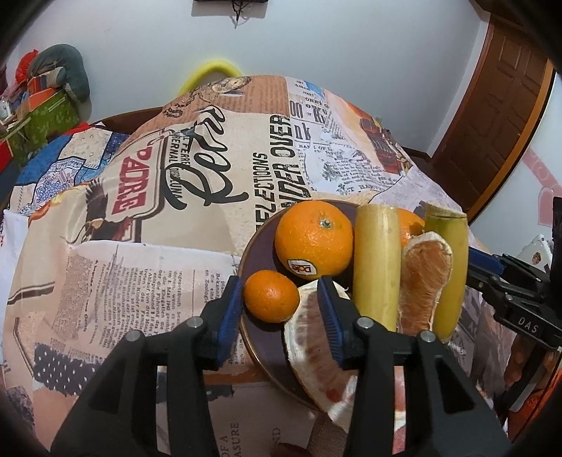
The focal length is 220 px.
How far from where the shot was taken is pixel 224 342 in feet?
0.243

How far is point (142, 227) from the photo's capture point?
0.158 m

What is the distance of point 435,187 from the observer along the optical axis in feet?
1.102

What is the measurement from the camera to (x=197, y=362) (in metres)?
0.060

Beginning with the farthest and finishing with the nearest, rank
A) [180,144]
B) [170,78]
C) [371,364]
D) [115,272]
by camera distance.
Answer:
[170,78], [180,144], [115,272], [371,364]

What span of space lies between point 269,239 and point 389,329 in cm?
11.2

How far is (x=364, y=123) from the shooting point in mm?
486

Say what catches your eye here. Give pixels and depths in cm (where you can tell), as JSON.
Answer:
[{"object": "wooden door", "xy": [499, 116]}, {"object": "dark brown plate", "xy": [247, 260], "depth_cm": 15.4}]

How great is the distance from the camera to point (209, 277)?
0.149m

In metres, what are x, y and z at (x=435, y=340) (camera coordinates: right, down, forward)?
(0.057, 0.042, 0.057)

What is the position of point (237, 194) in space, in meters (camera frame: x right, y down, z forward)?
(-0.048, -0.035, 0.229)

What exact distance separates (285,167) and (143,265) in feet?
0.785

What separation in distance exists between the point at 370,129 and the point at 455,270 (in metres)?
0.470

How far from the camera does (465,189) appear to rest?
145.0 cm

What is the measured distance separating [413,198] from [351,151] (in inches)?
5.97

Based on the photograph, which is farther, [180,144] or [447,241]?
[180,144]

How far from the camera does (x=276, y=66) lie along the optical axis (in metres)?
1.066

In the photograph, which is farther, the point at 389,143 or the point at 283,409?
the point at 389,143
